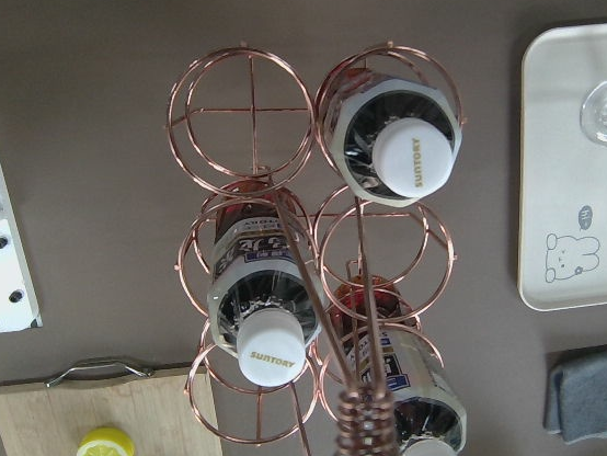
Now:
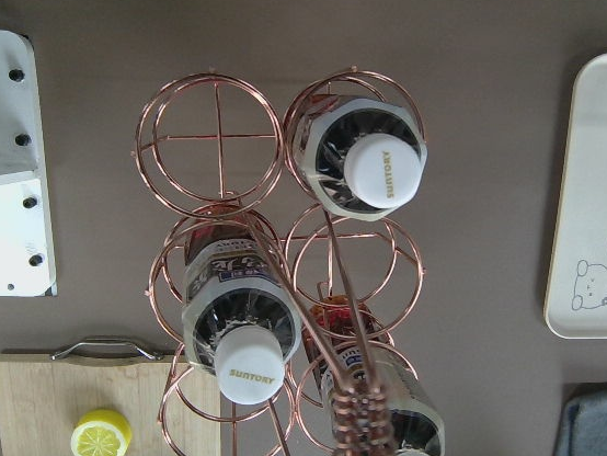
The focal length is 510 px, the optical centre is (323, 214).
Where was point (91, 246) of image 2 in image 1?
[68, 275]
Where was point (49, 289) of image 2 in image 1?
[34, 322]
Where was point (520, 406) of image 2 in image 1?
[506, 379]
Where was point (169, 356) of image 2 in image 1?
[159, 370]
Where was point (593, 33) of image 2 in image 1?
[536, 9]
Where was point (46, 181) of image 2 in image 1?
[14, 218]
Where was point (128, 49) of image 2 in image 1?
[74, 82]
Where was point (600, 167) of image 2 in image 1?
[558, 141]
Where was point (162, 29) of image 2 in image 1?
[105, 57]
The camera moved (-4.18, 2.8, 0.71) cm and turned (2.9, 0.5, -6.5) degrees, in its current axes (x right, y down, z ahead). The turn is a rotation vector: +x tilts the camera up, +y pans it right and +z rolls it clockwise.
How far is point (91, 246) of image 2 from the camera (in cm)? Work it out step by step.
Match in image 1: (68, 275)
Lens distortion: small
Corrected for the turn = (68, 275) rotated by (-2.9, -0.5, 6.5) degrees = (54, 272)
Disparity in x = 54 − 91 = -37 px
Pixels from centre = 54 − 323 = -269 px
Depth = (focal length × move right − pixels from centre × move ahead) / disparity = (510 × (-4.18) − (-269) × 0.71) / (-37) = (-2131.8 − (-190.99)) / (-37) = -1940.81 / (-37) = 52.5 cm
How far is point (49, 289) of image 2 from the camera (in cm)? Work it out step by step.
Match in image 1: (34, 322)
Lens distortion: small
Corrected for the turn = (34, 322) rotated by (-2.9, -0.5, 6.5) degrees = (13, 315)
Disparity in x = 13 − 49 = -36 px
Pixels from centre = 13 − 323 = -310 px
Depth = (focal length × move right − pixels from centre × move ahead) / disparity = (510 × (-4.18) − (-310) × 0.71) / (-36) = (-2131.8 − (-220.1)) / (-36) = -1911.7 / (-36) = 53.1 cm
